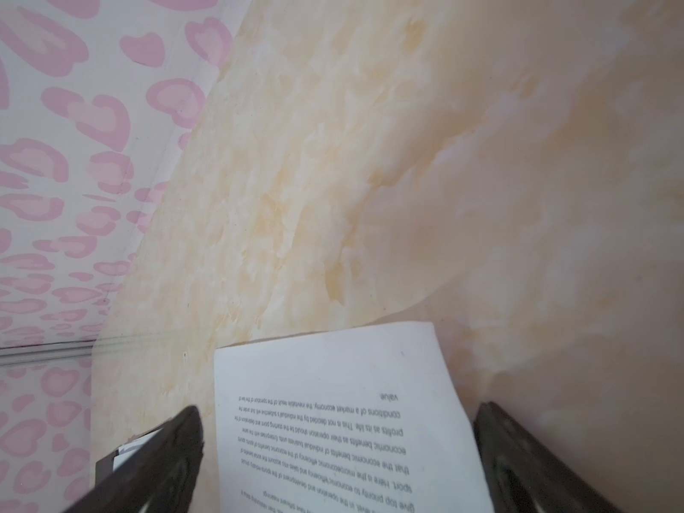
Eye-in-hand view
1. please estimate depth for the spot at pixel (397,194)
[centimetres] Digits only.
12.9
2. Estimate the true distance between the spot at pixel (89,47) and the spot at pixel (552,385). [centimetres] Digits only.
40.9
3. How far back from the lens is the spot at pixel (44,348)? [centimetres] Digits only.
71.2
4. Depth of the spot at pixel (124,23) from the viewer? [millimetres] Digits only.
257
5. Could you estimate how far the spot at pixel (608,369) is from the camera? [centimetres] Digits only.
7.9
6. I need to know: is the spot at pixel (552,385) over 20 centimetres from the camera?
no
